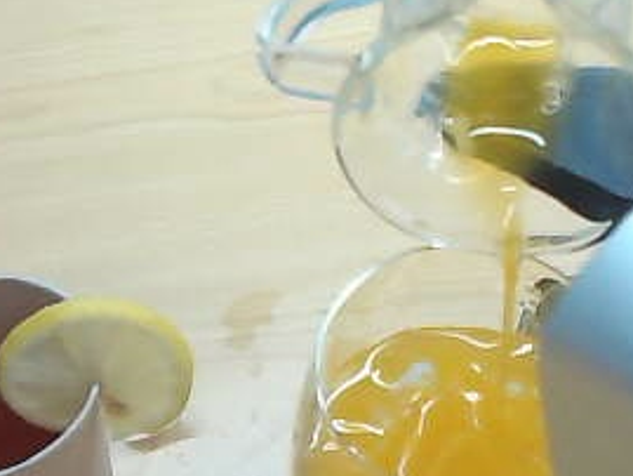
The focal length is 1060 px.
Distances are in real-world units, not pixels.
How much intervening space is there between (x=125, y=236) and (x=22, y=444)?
122mm

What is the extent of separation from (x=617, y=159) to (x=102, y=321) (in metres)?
0.20

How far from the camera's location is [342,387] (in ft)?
0.81

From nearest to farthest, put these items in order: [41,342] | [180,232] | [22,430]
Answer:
[41,342], [22,430], [180,232]

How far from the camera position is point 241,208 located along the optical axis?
51.7 centimetres

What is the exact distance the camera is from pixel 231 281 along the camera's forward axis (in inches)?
19.24

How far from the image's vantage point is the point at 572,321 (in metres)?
0.11

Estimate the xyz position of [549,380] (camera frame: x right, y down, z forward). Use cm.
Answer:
(2.7, 1.7, 12.2)

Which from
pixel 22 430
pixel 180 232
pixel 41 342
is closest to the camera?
pixel 41 342

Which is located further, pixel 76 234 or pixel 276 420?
pixel 76 234

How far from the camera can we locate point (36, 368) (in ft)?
1.14

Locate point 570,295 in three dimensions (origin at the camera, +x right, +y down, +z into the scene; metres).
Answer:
(0.028, 0.006, 0.116)

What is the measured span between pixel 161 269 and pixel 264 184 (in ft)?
0.22

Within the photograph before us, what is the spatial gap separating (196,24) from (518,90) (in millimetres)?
440

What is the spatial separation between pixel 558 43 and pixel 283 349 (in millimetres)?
304

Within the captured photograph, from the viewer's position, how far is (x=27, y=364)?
0.35m

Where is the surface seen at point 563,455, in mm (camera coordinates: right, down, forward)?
(31, 28, 133)

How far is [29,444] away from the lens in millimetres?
415

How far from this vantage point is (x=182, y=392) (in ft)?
1.17

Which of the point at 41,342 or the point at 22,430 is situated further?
the point at 22,430

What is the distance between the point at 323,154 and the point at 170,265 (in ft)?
0.32

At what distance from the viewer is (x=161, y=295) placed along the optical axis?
485 mm
